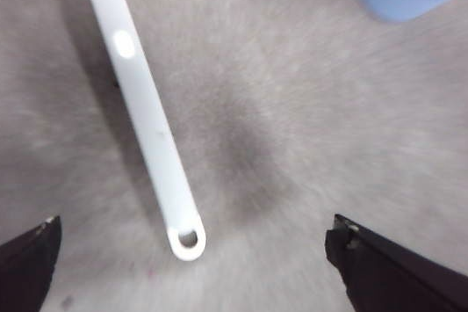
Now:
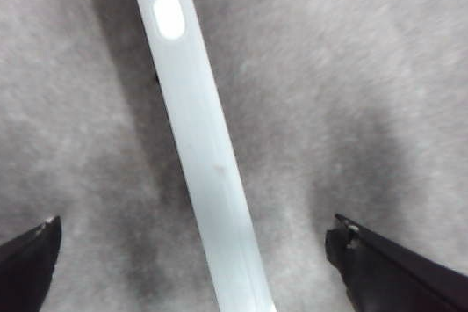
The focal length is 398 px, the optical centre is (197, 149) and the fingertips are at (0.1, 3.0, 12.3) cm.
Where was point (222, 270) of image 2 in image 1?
[165, 195]
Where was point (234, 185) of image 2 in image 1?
[170, 144]
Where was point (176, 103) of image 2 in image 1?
[130, 95]
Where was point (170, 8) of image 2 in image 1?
[124, 39]
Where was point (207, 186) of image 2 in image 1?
[153, 145]
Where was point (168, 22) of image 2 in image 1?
[123, 47]
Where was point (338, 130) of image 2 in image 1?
[231, 112]
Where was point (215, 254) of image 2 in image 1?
[160, 185]
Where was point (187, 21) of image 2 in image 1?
[135, 47]
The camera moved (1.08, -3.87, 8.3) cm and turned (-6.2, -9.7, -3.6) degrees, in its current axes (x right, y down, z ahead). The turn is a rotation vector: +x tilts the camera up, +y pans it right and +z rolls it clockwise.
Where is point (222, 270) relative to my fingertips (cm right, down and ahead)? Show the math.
In image 1: (165, 195)
Lens distortion: small
With the camera's turn undone = (165, 195) rotated by (6.2, 9.7, 3.6) degrees = (231, 152)
Shift in y = 152 − 270 = -118 px
Pixels from centre = 152 − 149 = 3 px
Depth = (focal length × move down − pixels from centre × move ahead) / shift = (398 × (-3.87) − 3 × 8.3) / (-118) = (-1540.26 − 24.9) / (-118) = -1565.16 / (-118) = 13.3 cm
Right of the camera = (x − centre x) × depth / focal length = (222 − 197) × 13.3 / 398 = 0.8 cm
Down from the camera = (y − centre y) × depth / focal length = (270 − 149) × 13.3 / 398 = 4.0 cm
Offset = (right, down, depth) − fingertips = (0.8, 4.0, 13.3) − (0.1, 3.0, 12.3) = (0.7, 1.0, 1.0) cm
Would closing now pinch that exact spot? maybe
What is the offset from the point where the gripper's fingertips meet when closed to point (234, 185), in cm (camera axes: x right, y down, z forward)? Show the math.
In image 1: (170, 144)
Lens distortion: small
With the camera's turn undone = (170, 144) rotated by (6.2, 9.7, 3.6) degrees = (239, 101)
Shift in y = 101 − 185 = -84 px
Pixels from centre = 101 − 149 = -48 px
Depth = (focal length × move down − pixels from centre × move ahead) / shift = (398 × (-3.87) − (-48) × 8.3) / (-84) = (-1540.26 − (-398.4)) / (-84) = -1141.86 / (-84) = 13.6 cm
Right of the camera = (x − centre x) × depth / focal length = (234 − 197) × 13.6 / 398 = 1.3 cm
Down from the camera = (y − centre y) × depth / focal length = (185 − 149) × 13.6 / 398 = 1.2 cm
Offset = (right, down, depth) − fingertips = (1.3, 1.2, 13.6) − (0.1, 3.0, 12.3) = (1.2, -1.8, 1.3) cm
Would closing now pinch that exact spot? no
